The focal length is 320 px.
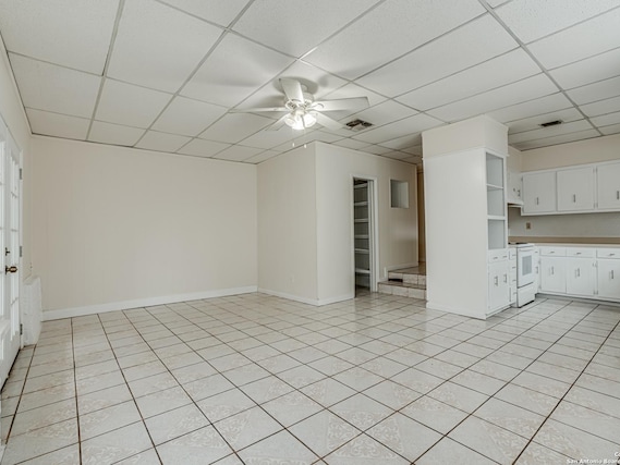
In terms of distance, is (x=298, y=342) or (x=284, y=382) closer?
(x=284, y=382)

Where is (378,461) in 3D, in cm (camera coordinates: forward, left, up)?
(170, -36, -120)

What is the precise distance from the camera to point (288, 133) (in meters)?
4.84

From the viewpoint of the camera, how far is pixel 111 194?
208 inches

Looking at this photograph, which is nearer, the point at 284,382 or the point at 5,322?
the point at 5,322

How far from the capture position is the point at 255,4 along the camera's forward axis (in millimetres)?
2146

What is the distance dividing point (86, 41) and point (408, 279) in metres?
5.59

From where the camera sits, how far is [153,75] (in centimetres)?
304

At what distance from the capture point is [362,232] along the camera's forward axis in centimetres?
698

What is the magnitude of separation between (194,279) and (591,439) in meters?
5.62

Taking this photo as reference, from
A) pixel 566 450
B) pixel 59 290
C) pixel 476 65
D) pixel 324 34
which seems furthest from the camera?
pixel 59 290

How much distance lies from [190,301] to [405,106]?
4.75m

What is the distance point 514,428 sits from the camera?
1.97m

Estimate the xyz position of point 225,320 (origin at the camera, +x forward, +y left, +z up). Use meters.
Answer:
(4.54, 1.19, -1.24)

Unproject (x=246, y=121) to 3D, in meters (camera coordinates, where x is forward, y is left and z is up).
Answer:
(4.25, 0.83, 1.46)

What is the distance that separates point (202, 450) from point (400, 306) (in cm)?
392

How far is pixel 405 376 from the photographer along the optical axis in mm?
2691

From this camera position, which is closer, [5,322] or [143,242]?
[5,322]

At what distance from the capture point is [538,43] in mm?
2609

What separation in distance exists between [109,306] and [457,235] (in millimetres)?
5463

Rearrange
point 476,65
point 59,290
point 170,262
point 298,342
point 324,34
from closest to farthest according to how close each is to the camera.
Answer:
point 324,34, point 476,65, point 298,342, point 59,290, point 170,262

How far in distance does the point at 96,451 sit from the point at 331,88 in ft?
11.2

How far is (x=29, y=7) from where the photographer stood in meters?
2.15
